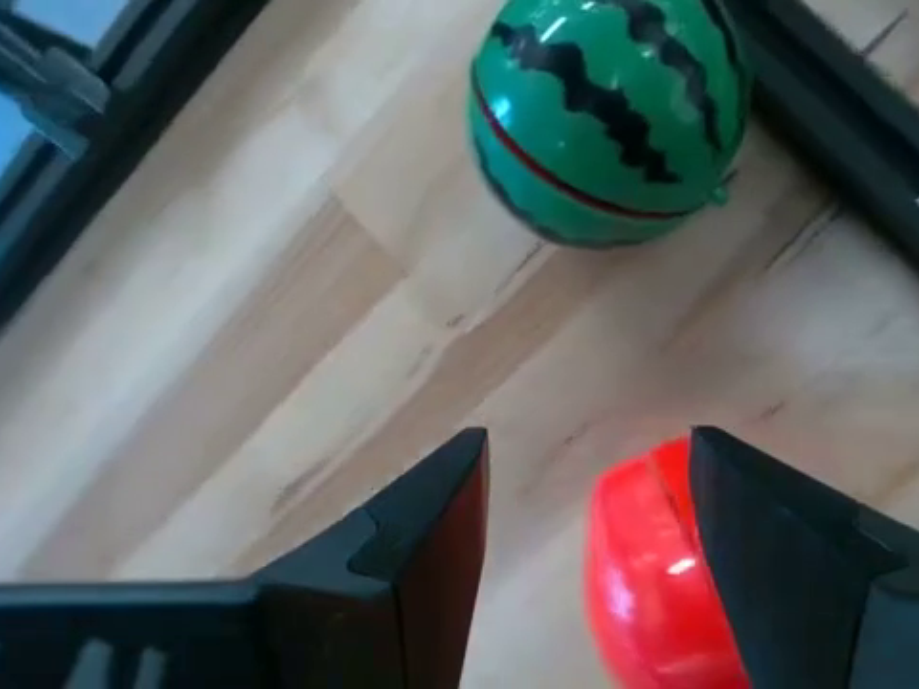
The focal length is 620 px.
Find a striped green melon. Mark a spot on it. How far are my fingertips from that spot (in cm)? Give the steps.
Where the fingertips would meet: pixel (596, 450), depth ≈ 10.9 cm
Striped green melon: pixel (611, 117), depth ≈ 11.5 cm
Forward = object depth − fingertip depth = 11.5 − 10.9 = 0.6 cm
Right of the fingertips ≈ 0.3 cm
Down from the fingertips ≈ -6.1 cm
Distance = √(forward² + right² + down²) = √(0.6² + 0.3² + (-6.1)²) = 6.1 cm
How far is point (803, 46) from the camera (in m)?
0.144
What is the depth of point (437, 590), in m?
0.072
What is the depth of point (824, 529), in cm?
6.8
